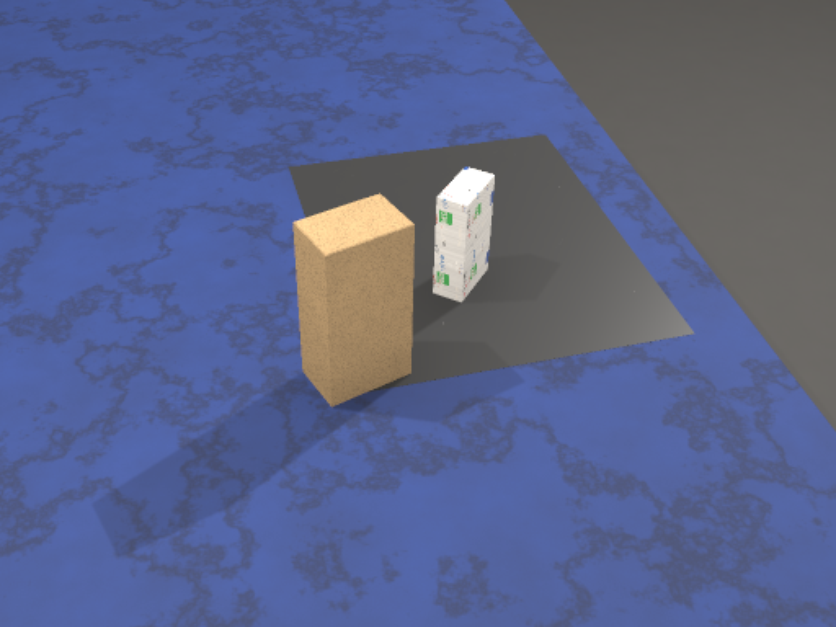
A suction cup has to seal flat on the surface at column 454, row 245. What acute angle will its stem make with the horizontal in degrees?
0°.
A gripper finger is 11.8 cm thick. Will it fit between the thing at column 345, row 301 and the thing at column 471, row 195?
No.
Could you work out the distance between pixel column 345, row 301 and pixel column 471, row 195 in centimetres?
15.2 cm.
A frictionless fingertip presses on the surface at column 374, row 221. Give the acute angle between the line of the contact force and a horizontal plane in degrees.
90°.
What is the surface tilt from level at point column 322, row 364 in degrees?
90°.
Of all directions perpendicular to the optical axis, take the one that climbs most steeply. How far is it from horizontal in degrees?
50°.
